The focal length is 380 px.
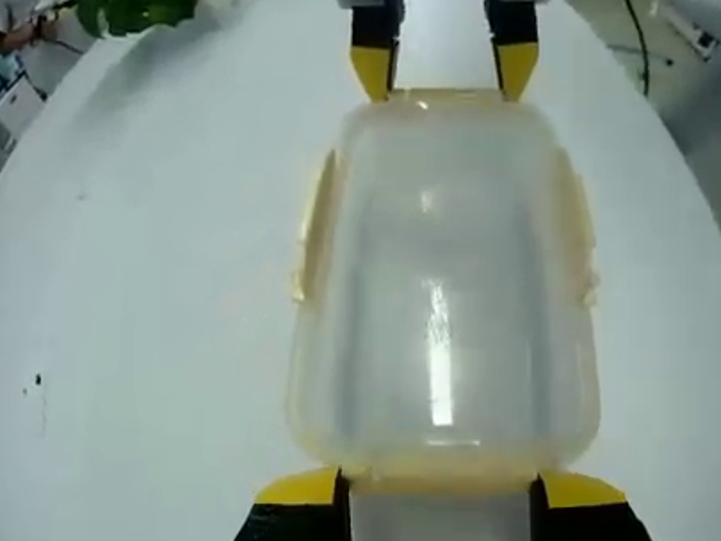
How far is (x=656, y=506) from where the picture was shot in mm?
123

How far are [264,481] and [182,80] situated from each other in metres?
0.46

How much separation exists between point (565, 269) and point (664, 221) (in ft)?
0.36

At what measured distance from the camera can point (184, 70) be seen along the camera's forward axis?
0.42m

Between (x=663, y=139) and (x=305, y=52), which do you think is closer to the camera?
(x=663, y=139)

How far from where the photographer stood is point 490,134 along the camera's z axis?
0.20 m

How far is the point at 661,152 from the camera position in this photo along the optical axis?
0.23 metres

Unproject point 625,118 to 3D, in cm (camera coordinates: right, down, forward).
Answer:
(21.9, -13.8, 24.7)

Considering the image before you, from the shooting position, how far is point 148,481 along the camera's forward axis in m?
0.19

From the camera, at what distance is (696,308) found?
0.17m

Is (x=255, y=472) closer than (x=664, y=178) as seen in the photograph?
Yes

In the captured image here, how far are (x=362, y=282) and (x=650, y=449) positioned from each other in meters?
0.18

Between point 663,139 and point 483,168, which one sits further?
point 663,139

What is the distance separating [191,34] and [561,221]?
636 millimetres

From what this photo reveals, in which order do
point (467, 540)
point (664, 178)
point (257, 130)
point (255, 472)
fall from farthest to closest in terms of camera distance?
point (257, 130) → point (664, 178) → point (255, 472) → point (467, 540)

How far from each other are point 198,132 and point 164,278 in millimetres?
159

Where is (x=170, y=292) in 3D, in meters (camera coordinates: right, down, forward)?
(-0.138, 0.013, 0.247)

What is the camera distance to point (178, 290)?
0.25 m

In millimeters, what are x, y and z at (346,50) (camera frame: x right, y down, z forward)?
(-25, -229, 349)

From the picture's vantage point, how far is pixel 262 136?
0.30 m

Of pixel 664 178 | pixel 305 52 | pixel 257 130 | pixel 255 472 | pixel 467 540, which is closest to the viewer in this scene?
pixel 467 540

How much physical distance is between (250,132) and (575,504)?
0.34 metres

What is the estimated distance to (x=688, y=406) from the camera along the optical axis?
0.14 metres
